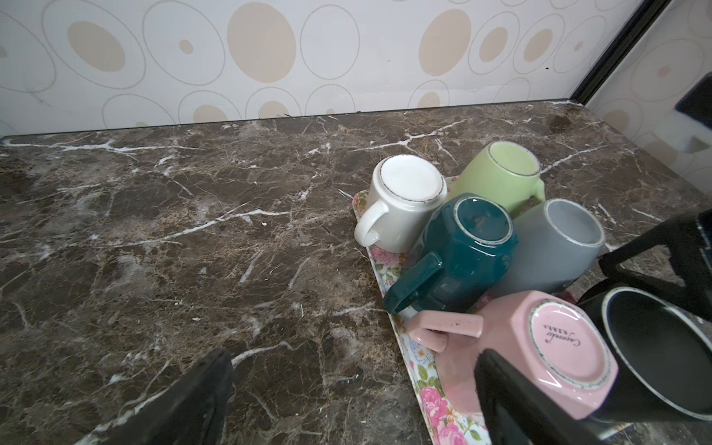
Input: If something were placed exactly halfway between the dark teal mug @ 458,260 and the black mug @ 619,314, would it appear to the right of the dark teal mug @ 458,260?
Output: yes
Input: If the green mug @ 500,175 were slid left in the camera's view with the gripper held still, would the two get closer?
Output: yes
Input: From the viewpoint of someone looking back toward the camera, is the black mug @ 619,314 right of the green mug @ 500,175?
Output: no
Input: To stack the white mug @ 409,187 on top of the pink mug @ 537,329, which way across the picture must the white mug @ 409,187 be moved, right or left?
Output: right
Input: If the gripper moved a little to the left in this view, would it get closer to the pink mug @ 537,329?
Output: no
